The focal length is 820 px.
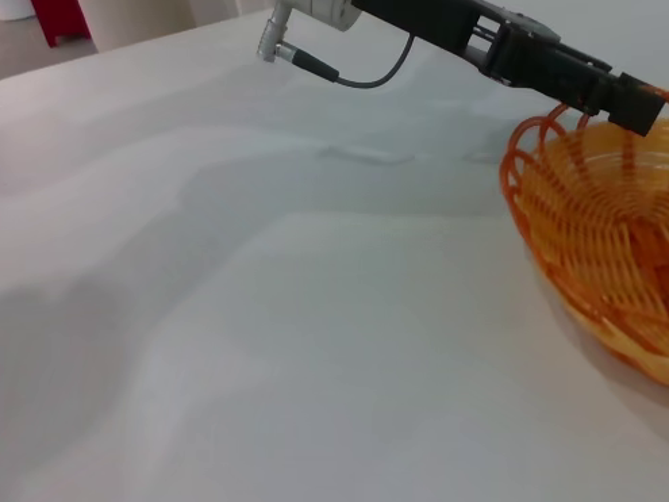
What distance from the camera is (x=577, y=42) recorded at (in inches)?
21.93

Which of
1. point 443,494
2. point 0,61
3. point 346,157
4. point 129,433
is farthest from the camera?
point 0,61

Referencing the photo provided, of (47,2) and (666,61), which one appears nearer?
(666,61)

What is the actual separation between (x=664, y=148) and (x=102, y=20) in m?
1.93

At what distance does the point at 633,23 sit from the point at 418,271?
30.4cm

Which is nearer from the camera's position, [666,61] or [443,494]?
[443,494]

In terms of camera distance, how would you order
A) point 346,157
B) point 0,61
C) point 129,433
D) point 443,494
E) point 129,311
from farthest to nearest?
point 0,61
point 346,157
point 129,311
point 129,433
point 443,494

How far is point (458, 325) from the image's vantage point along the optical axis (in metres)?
0.35

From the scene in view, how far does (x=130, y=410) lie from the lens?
0.34 m

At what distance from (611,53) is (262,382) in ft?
1.12

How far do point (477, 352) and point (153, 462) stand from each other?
0.437ft

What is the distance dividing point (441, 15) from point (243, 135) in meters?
0.21

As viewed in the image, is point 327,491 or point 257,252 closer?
point 327,491

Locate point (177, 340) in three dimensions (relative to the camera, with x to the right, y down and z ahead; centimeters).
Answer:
(-7.1, 4.0, 37.6)

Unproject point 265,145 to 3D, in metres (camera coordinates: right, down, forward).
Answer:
(-0.043, -0.067, 0.520)

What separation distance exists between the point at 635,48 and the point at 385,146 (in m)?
0.19

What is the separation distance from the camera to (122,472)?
0.32 m

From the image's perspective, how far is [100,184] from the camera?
1.702 feet

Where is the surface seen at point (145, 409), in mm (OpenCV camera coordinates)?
(-77, 65, 343)

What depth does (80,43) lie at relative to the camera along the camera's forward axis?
265.6 cm

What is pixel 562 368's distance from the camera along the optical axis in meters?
0.31

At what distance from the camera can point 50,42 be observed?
2.73 metres

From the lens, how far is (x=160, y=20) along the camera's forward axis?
209.5 centimetres
